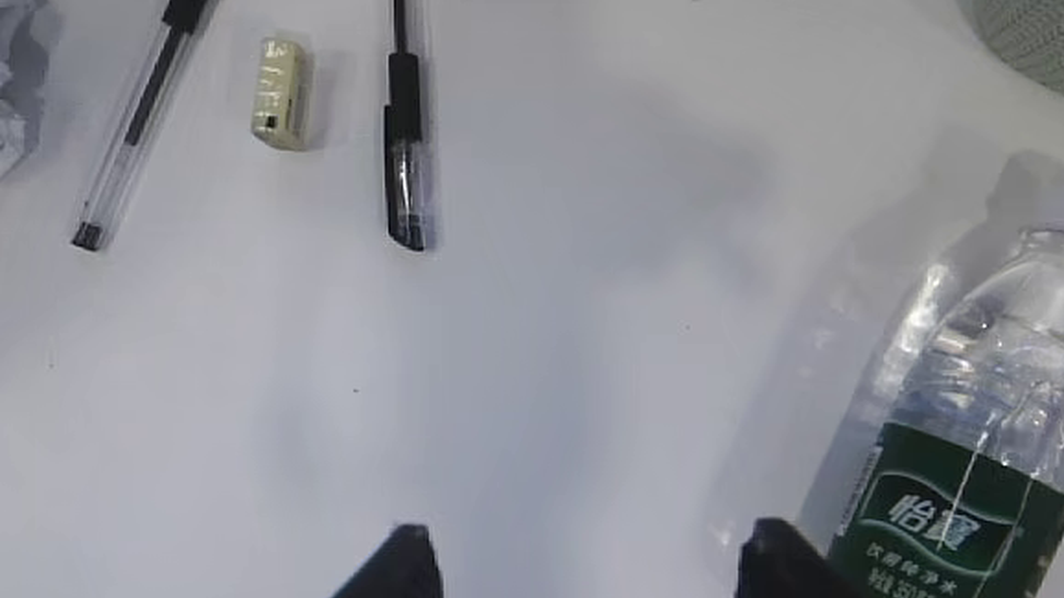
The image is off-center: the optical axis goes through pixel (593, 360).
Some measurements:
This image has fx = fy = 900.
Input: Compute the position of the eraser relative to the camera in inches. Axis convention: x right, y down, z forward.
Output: (-4.0, -3.5, 11.7)
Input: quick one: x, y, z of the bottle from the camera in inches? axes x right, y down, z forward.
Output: (4.4, 1.5, 10.3)
